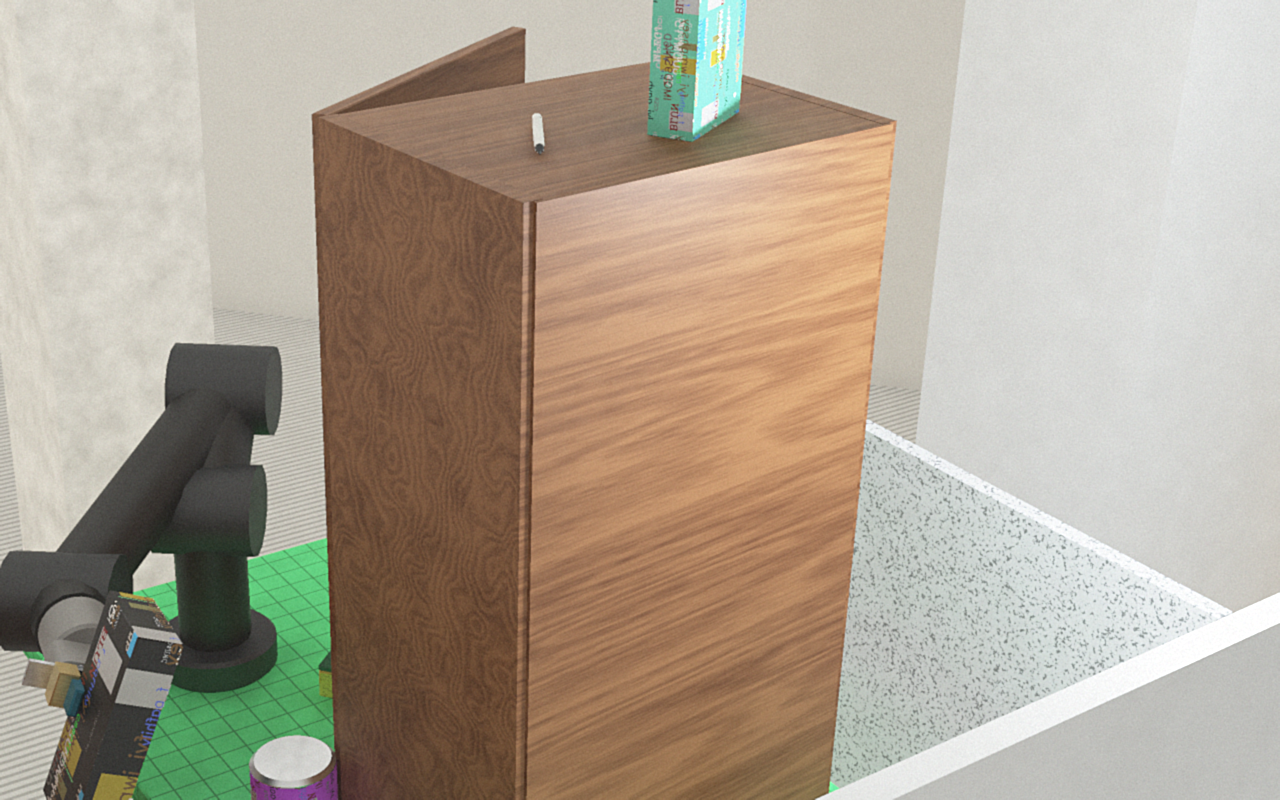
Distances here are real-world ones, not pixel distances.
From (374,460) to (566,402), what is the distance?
0.712 feet

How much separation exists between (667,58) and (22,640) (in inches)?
32.60

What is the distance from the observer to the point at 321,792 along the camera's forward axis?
153.2 centimetres

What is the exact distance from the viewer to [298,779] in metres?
1.52

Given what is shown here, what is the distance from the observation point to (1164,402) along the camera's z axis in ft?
7.61

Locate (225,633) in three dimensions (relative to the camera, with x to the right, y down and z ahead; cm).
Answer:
(-42.3, 23.8, 182.7)

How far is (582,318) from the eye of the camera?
122.0 centimetres

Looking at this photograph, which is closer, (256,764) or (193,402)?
(256,764)

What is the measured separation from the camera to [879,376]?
190.45 inches

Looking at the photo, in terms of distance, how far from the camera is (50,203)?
3022mm

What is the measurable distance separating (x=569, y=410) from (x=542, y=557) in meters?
0.11

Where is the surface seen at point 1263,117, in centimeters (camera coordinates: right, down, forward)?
(77.4, -35.1, 222.6)

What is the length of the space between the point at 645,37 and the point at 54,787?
3.41 m

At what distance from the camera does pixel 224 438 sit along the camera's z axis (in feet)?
5.92

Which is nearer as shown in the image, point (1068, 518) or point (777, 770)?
point (777, 770)

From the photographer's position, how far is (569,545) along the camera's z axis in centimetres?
128.7

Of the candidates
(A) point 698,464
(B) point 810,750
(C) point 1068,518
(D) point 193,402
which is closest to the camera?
(A) point 698,464

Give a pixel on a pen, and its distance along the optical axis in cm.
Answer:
(538, 133), 128.0 cm
